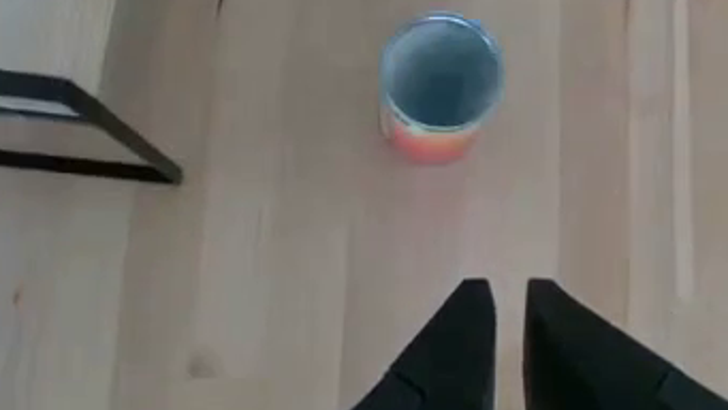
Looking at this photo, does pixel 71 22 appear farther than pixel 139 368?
No

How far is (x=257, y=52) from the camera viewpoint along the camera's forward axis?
0.482 meters

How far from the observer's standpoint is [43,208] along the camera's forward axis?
1.532 ft

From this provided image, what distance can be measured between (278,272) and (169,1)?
20.3cm

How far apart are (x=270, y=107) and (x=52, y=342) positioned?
7.97 inches

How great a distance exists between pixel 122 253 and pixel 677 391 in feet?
1.430

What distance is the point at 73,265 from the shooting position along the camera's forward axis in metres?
0.460

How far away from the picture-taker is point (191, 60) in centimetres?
48.2

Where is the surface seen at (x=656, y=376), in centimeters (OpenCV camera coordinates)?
(3.0, 1.8, 6.9)

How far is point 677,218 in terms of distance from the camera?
1.508 feet

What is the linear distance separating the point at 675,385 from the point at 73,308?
1.460 feet

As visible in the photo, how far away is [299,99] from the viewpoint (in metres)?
0.477

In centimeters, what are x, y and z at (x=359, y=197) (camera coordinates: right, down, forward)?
(-0.1, -0.5, 46.5)

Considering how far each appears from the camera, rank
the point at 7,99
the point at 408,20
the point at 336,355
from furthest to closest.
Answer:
1. the point at 408,20
2. the point at 336,355
3. the point at 7,99

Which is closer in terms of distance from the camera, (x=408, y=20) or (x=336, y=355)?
(x=336, y=355)

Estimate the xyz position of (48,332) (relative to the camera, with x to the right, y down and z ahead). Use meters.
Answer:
(-0.197, 0.079, 0.453)

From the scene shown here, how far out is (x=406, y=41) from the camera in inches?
15.00

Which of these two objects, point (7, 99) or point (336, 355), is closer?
point (7, 99)

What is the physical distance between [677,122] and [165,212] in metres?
0.356

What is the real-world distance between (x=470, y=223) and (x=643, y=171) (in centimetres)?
12.7

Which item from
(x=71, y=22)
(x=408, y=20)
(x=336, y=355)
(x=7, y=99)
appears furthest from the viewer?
(x=408, y=20)

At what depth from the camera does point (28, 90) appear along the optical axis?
0.962 feet

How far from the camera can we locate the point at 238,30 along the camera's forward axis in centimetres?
48.5
